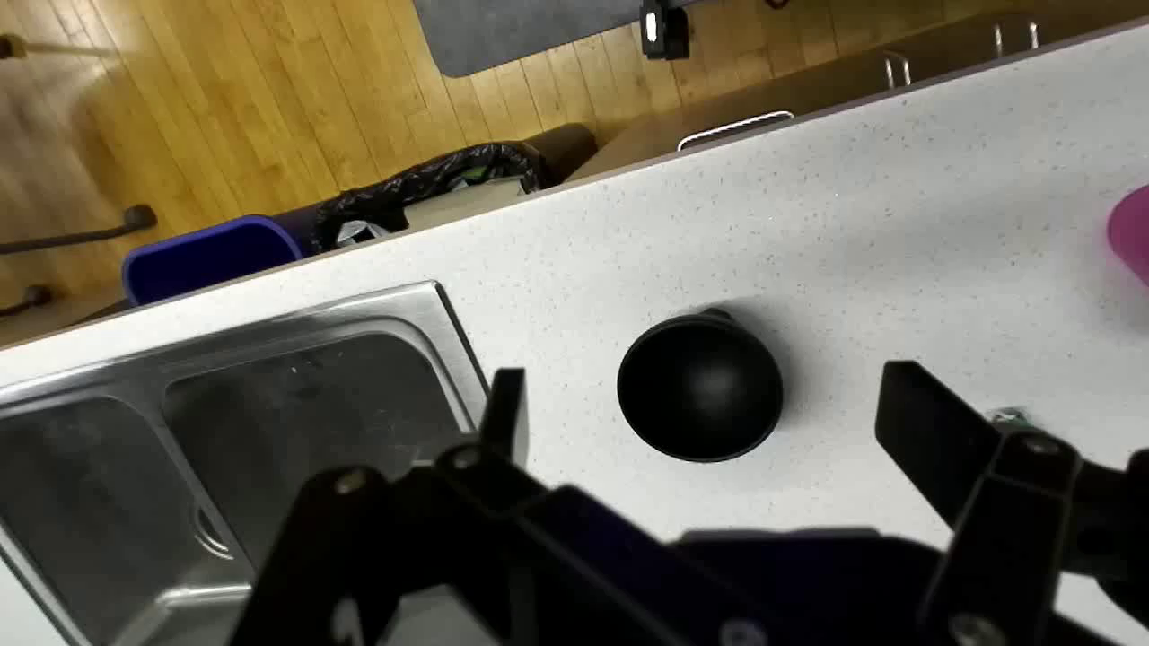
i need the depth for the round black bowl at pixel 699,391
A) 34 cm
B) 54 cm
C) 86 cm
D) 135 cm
B

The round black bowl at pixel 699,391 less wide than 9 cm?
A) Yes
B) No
B

